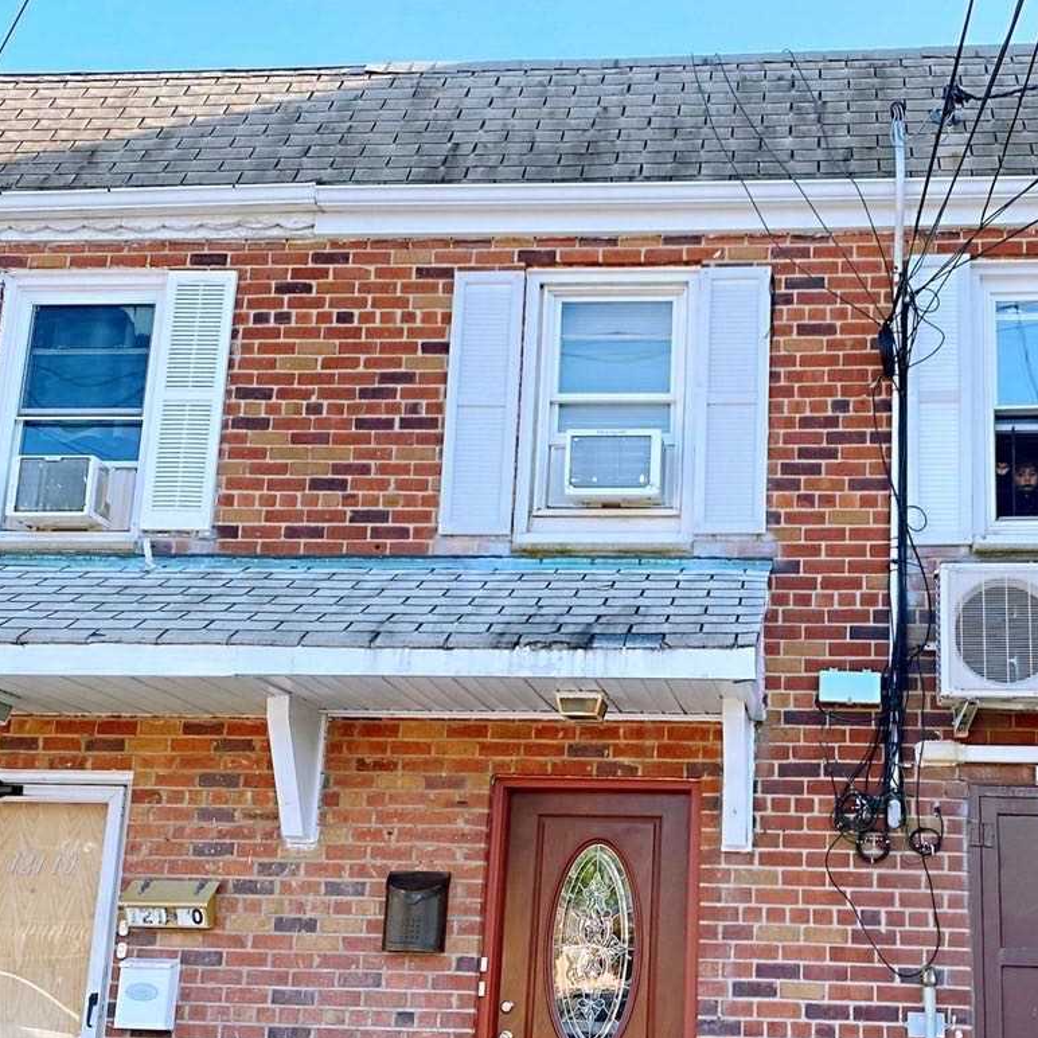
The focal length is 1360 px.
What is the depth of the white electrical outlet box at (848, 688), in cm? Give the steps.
Edges: (816, 688), (881, 690)
True size ≈ 30.4 cm
Size in pixels = sqrt((881 - 816)^2 + (690 - 688)^2) = 65 px
Distance = focal length * true size / size in pixels = 1360 * 30.4 / 65 = 636.1 cm
